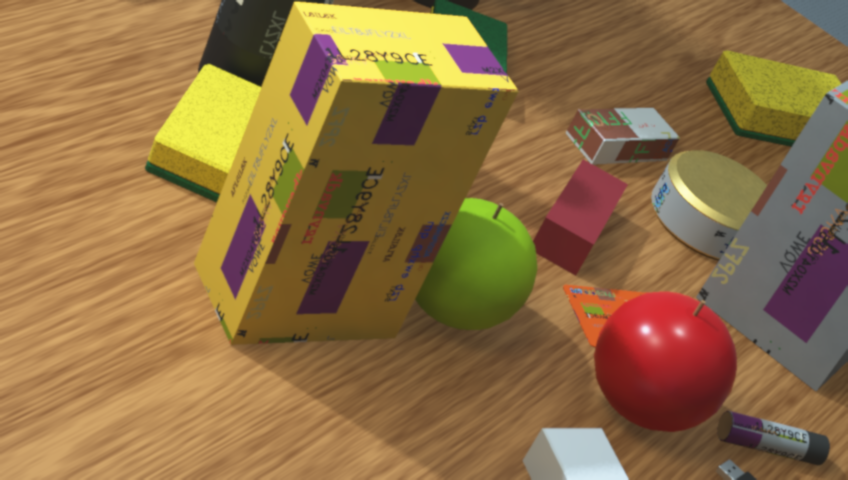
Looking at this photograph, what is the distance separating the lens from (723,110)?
1.256 metres

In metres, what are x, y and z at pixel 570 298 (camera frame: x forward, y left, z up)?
(0.990, -0.090, -0.036)

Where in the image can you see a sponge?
(767, 96)

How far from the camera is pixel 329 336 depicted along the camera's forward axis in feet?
2.865

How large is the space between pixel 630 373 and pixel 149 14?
408 mm

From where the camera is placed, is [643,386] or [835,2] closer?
[643,386]

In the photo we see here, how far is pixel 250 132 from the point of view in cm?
82.4

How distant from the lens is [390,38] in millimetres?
790

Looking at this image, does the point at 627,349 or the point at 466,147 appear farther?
the point at 627,349

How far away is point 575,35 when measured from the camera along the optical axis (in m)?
1.265

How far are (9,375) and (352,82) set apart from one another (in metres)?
0.216

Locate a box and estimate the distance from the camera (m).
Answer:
(350, 173), 0.791 m

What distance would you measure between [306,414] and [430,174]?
139 mm

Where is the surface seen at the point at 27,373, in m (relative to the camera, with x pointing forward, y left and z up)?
(0.776, 0.191, -0.064)

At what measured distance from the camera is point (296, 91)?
782mm

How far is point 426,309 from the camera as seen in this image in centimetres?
90.5

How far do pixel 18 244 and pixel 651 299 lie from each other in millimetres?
345

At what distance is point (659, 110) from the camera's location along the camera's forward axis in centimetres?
122.2

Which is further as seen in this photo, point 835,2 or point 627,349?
point 835,2
